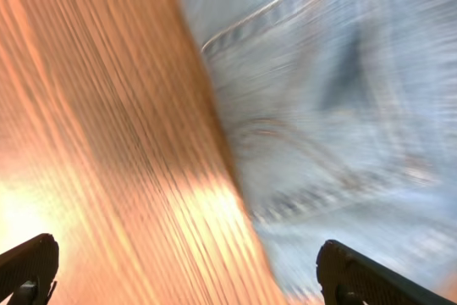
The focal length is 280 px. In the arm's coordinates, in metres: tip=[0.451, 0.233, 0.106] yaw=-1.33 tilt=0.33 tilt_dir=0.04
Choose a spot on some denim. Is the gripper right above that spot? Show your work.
Denim: pixel (334, 70)
Going straight down, the gripper lands at: (178, 177)
Offset right in the image ≈ 0.118 m
Offset up in the image ≈ 0.081 m
Image right, in the arm's axes = (cos(yaw), sin(yaw)) = (cos(-1.33), sin(-1.33)) = (0.238, -0.971)
Image up, in the arm's axes = (-sin(yaw), cos(yaw)) = (0.971, 0.238)
Move = offset right · image right + offset up · image up = 0.118 · (0.238, -0.971) + 0.081 · (0.971, 0.238) = (0.107, -0.095) m
New position = tip + move = (0.451, 0.233) + (0.107, -0.095) = (0.558, 0.138) m
Distance to move = √(0.107² + (-0.095)²) = 0.143 m
Lined up (within 0.02 m)? 0.143 ≥ 0.02, so no
